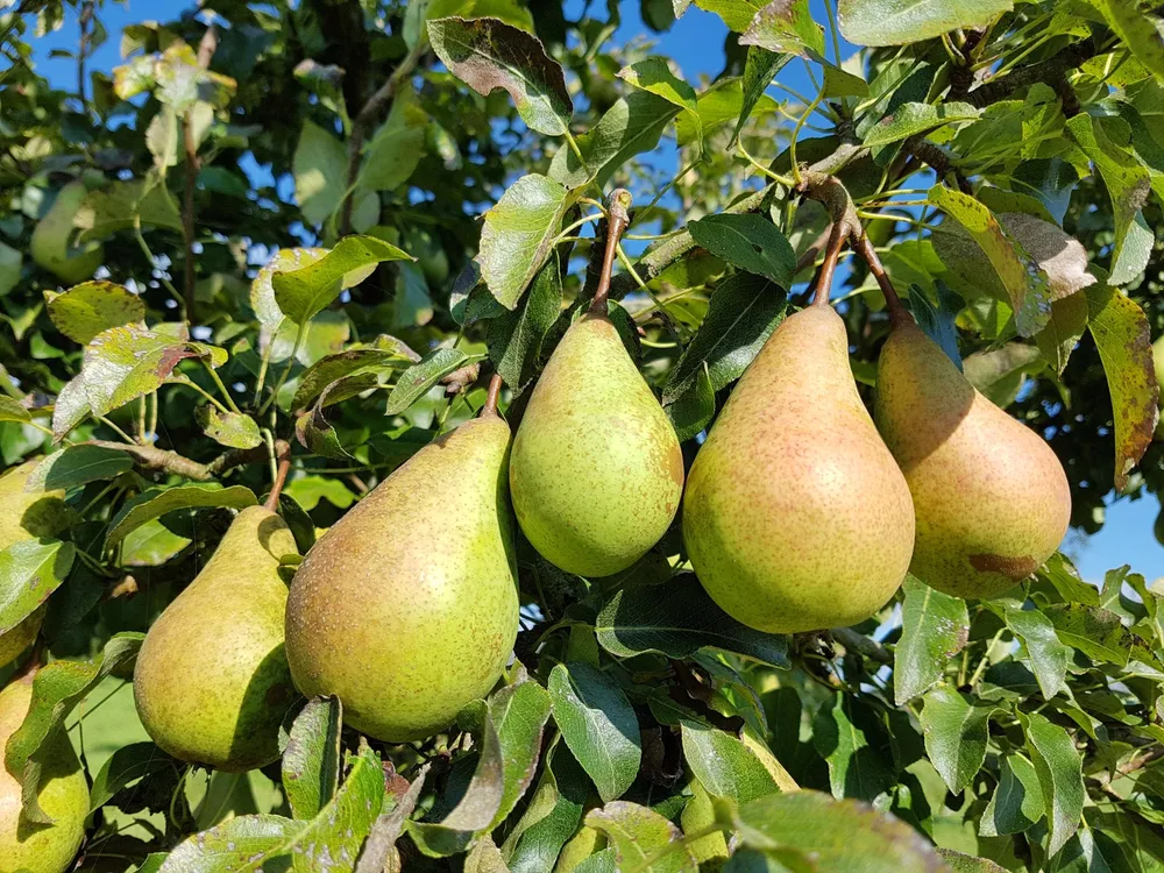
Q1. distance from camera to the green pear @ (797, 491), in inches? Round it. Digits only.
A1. 13

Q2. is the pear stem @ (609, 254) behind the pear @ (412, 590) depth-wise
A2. yes

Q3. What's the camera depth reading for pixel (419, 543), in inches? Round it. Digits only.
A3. 14

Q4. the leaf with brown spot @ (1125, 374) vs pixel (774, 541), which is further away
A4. leaf with brown spot @ (1125, 374)

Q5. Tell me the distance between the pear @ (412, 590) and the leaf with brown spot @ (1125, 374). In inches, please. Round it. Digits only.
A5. 9

